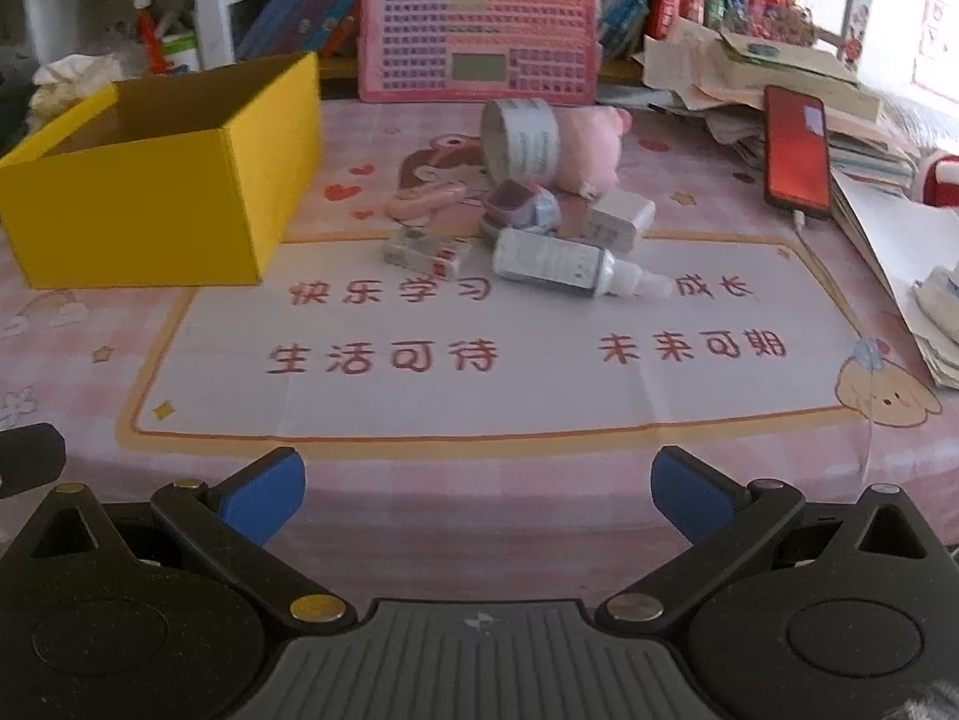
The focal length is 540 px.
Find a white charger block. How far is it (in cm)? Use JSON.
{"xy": [618, 218], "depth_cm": 39.0}
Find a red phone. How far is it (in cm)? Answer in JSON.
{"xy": [795, 153], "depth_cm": 46.5}
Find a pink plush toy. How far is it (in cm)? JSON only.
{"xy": [591, 150], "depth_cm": 42.7}
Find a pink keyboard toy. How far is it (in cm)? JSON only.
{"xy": [479, 30], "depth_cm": 63.8}
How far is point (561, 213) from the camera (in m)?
0.402
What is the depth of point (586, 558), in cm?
21.9
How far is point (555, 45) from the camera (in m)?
0.646
